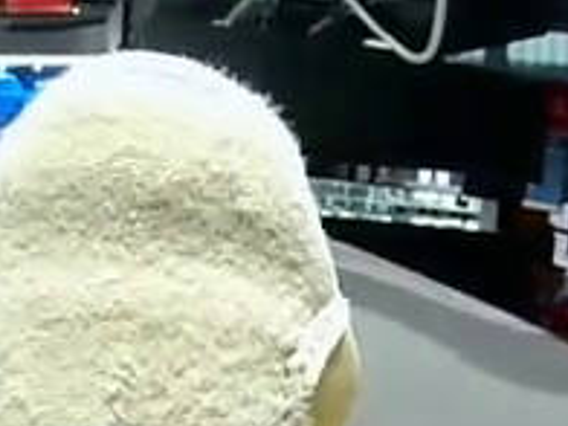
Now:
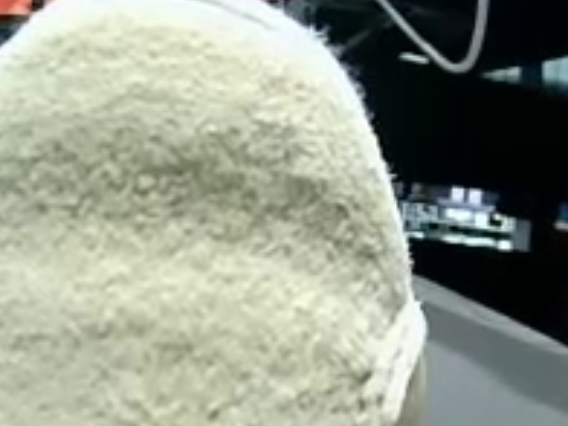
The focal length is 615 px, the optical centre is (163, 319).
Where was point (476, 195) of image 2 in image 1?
[443, 177]
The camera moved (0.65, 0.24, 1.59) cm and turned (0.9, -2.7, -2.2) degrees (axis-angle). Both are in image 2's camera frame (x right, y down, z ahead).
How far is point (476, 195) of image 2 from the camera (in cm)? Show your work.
Match in image 1: (443, 177)
Lens distortion: too large to triangulate
Estimated depth ≈ 262.3 cm
